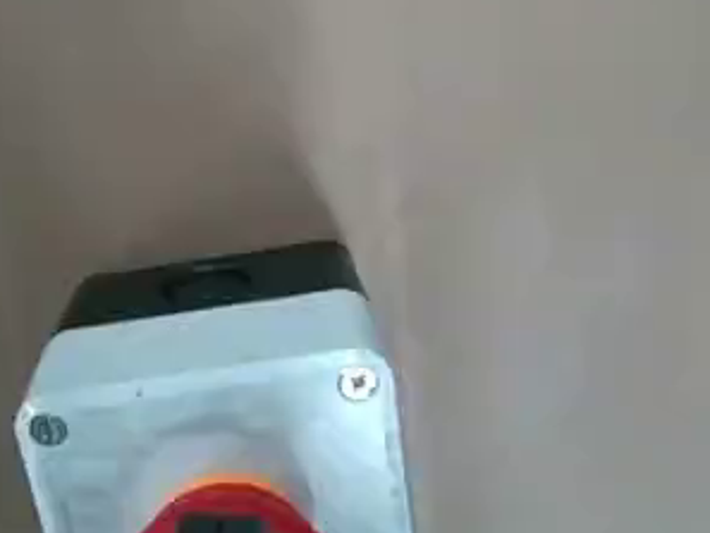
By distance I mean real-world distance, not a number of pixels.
Give me the direct distance from the spot at pixel (x=147, y=209) to the spot at pixel (x=209, y=132). Looks like 2.4 centimetres.
For this image, determine the depth of the spot at pixel (x=254, y=168). 22.1 centimetres, roughly.
Who is nearer to the camera, the spot at pixel (x=696, y=338) or the spot at pixel (x=209, y=132)? It's the spot at pixel (x=209, y=132).
Say which is more distant from the camera: the spot at pixel (x=574, y=264) or the spot at pixel (x=163, y=1). Looks like the spot at pixel (x=574, y=264).
Check whether the distance from the camera to the spot at pixel (x=147, y=209) exceeds 50 centimetres. No
